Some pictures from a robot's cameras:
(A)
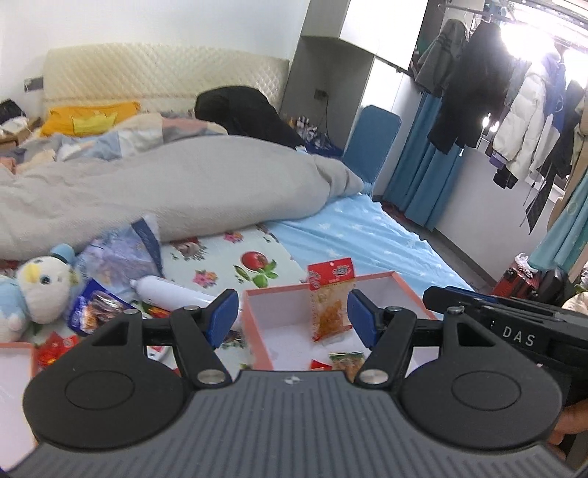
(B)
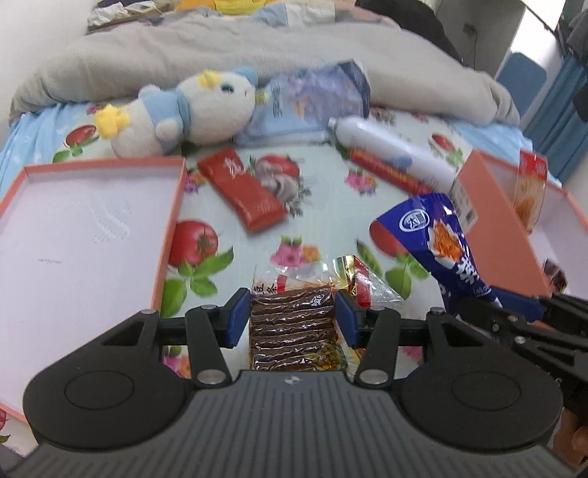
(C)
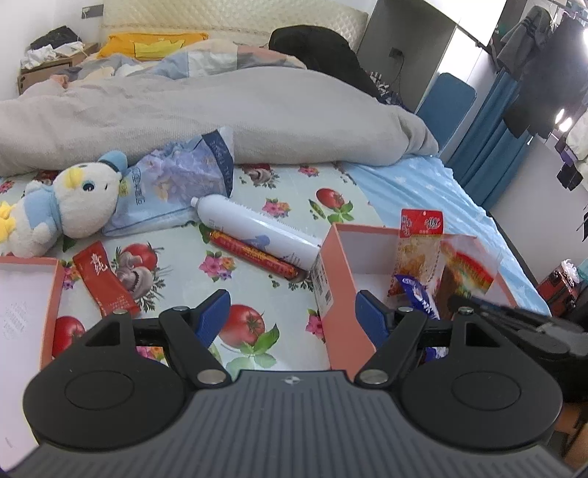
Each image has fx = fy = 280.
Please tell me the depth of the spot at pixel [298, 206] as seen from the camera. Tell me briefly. The depth is 2 feet.
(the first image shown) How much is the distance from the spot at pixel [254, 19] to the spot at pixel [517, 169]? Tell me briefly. 6 feet
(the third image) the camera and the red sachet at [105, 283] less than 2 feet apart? yes
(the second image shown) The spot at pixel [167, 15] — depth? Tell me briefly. Its depth is about 3 feet.
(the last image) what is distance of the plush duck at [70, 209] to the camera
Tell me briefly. Approximately 1 foot.
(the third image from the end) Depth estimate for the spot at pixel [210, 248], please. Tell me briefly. 2 feet, roughly.
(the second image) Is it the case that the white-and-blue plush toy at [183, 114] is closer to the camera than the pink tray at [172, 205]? no
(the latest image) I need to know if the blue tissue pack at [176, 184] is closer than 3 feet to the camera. yes
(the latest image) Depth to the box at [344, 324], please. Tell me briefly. It's roughly 1 foot from the lens.
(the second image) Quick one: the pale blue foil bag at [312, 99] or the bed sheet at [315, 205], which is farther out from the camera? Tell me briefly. I'd go with the pale blue foil bag.
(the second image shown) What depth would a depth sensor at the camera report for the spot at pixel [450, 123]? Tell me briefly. 2 feet, roughly.
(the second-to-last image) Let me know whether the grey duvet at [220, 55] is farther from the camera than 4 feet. no
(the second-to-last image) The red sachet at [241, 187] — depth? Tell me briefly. It's 1 foot away.
